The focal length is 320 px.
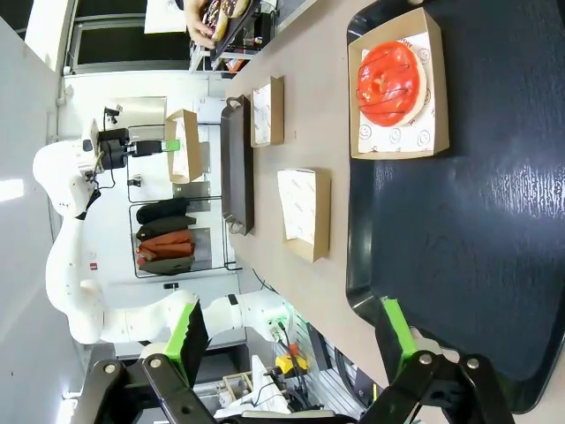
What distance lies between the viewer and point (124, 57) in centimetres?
335.4

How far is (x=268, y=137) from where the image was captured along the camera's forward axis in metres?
0.685

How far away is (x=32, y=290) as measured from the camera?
7.789 ft

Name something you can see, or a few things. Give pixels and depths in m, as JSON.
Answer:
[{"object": "red donut", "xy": [387, 83], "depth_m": 0.296}]

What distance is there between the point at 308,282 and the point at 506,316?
401mm

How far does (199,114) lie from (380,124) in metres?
3.978

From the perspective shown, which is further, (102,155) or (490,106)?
(102,155)

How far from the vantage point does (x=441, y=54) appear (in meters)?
0.247

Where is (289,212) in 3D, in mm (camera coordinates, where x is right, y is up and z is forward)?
(11, 12, 598)

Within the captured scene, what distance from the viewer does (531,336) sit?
0.641 feet

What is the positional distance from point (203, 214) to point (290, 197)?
12.333 feet

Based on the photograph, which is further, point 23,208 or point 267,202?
point 23,208

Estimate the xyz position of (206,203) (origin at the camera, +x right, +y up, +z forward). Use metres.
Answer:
(-1.024, 0.203, 4.172)

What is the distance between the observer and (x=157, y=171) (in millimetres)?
3837

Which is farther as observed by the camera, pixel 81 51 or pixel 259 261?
pixel 81 51

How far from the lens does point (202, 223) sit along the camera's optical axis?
4203mm

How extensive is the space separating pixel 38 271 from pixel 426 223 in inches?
139.39

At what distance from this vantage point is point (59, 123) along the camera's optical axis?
316.3cm
